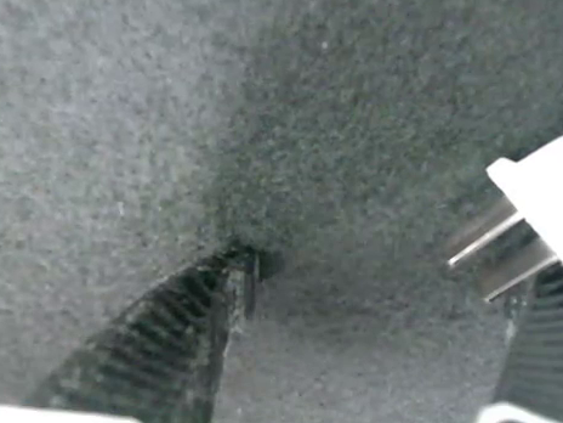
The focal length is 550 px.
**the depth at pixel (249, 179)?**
10.0 cm

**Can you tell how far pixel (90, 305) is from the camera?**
12.4 cm

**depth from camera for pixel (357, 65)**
8.5 cm

